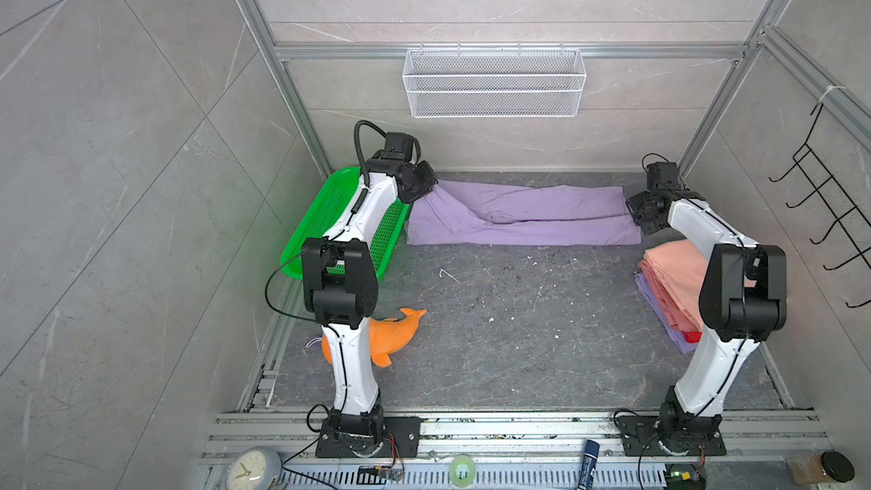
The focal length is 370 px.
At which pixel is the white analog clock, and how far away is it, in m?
(260, 468), 0.681 m
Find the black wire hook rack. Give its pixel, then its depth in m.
(807, 156), 0.773 m
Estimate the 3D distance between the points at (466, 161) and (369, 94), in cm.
37.0
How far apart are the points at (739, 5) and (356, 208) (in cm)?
96.0
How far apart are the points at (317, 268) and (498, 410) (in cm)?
51.3
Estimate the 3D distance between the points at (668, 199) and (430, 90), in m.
0.58
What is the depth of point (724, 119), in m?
1.07
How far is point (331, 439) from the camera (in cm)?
74.6
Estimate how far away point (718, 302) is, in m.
0.53
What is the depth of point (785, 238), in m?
0.86
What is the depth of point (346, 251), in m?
0.53
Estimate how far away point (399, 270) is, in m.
1.00
